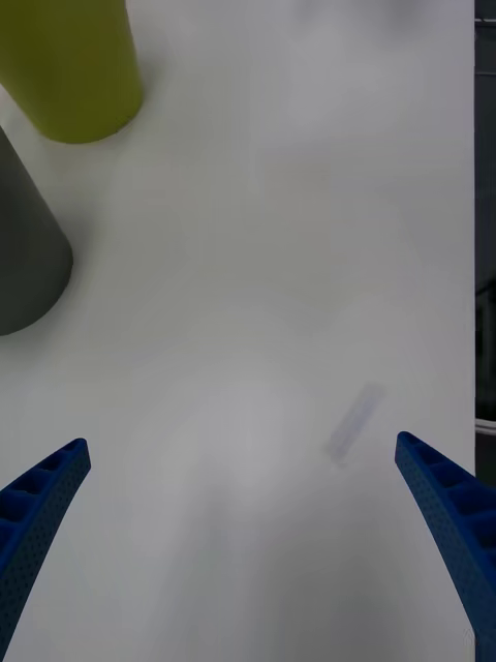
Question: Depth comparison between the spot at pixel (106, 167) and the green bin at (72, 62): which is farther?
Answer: the spot at pixel (106, 167)

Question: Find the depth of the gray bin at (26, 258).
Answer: 36.5 centimetres

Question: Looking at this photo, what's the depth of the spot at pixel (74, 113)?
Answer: 47.6 centimetres

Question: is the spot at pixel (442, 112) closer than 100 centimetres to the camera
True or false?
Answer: true

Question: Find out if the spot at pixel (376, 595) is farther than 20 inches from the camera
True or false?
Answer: false

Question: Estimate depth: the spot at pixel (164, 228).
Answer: 46.2 centimetres

